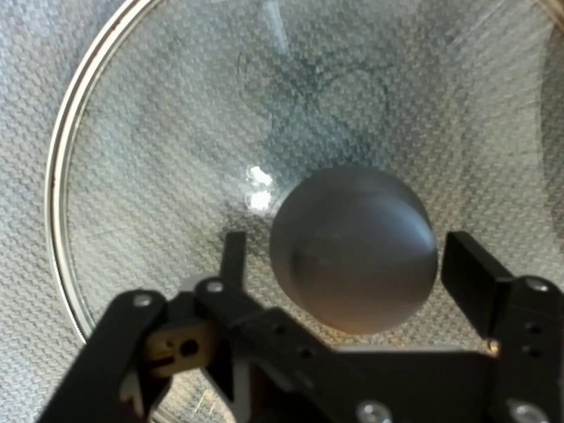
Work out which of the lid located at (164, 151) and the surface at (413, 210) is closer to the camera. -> The surface at (413, 210).
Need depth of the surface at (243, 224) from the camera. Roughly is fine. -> 20 cm.
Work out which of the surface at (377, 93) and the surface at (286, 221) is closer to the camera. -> The surface at (286, 221).
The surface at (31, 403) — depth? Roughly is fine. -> 21 cm.
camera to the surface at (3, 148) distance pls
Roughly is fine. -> 19 cm.
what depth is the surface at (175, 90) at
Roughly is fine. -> 19 cm.
